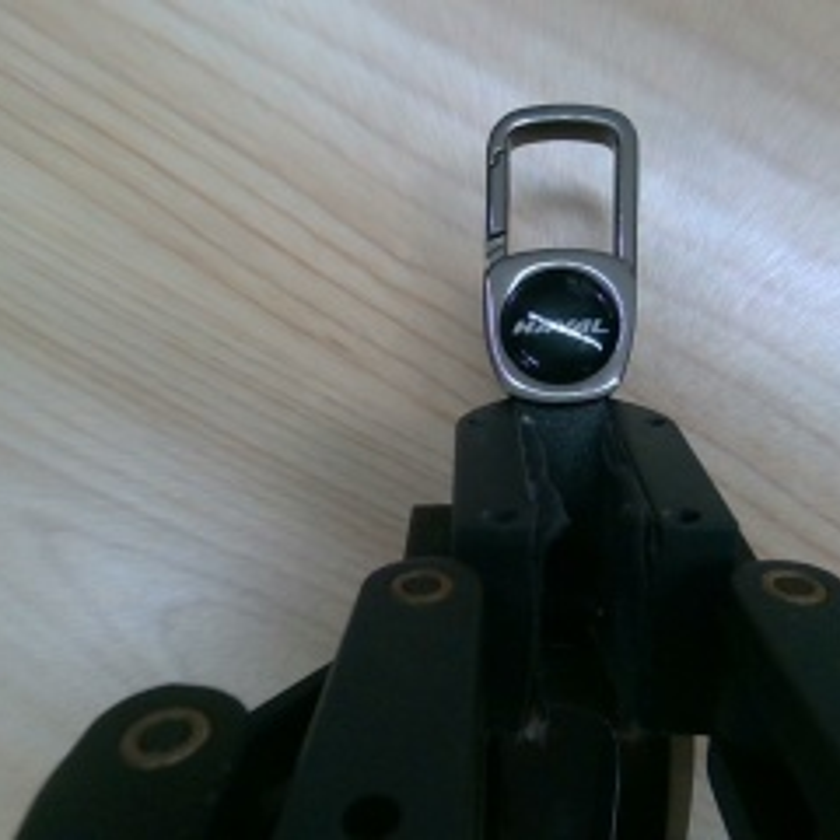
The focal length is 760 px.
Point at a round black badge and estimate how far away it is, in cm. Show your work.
Location: (561, 316)
Edges: (502, 327), (617, 327)
Span in pixels = 617 - 502 = 115 px
Physical span ≈ 1.4 cm
Distance = focal length × physical span / span in pixels = 760 × 1.4 / 115 = 9.3 cm
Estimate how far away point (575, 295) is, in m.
0.093
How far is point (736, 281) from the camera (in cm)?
12.8
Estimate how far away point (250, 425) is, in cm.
13.5
